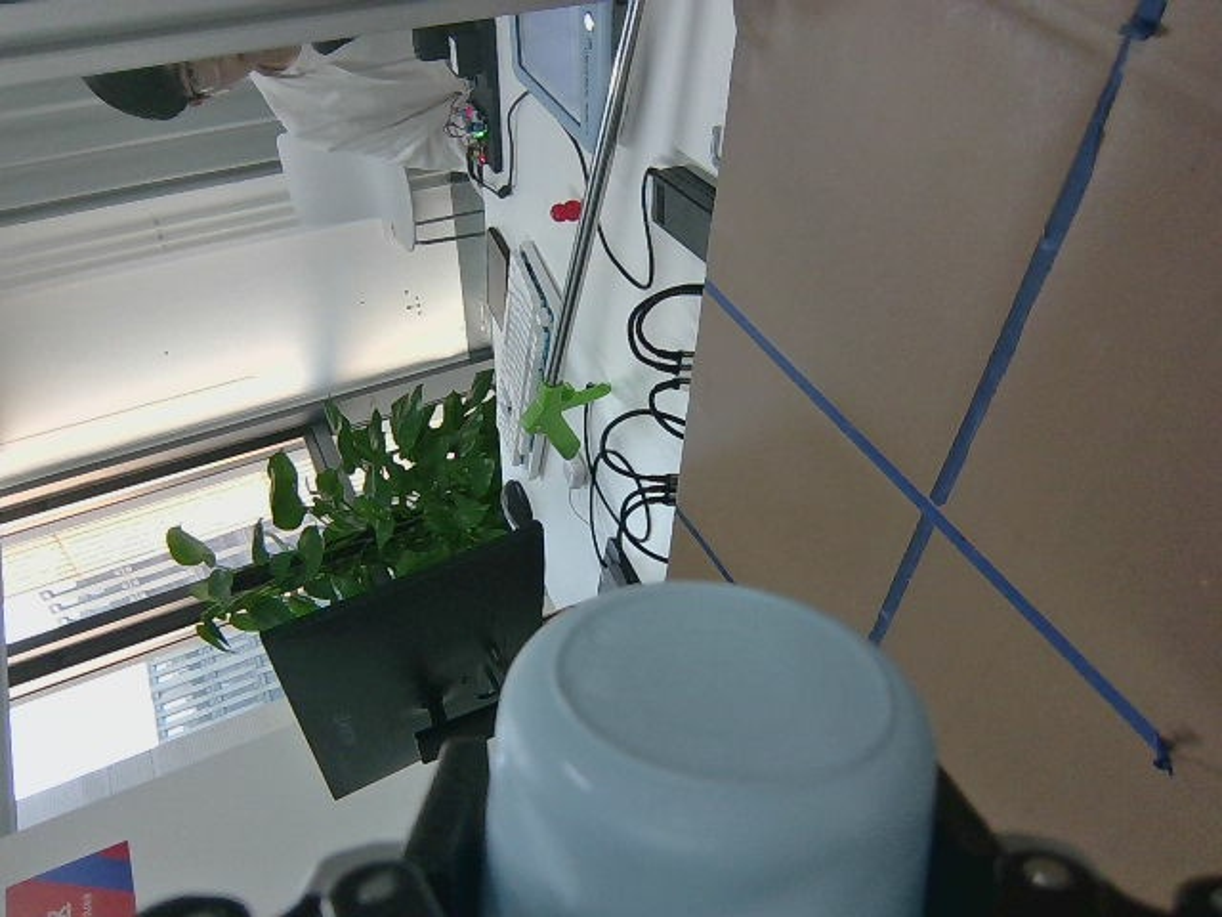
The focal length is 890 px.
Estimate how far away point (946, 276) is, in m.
0.42
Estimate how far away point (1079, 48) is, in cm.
32.9
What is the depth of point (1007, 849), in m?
0.11
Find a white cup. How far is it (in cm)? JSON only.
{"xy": [711, 753], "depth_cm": 10.7}
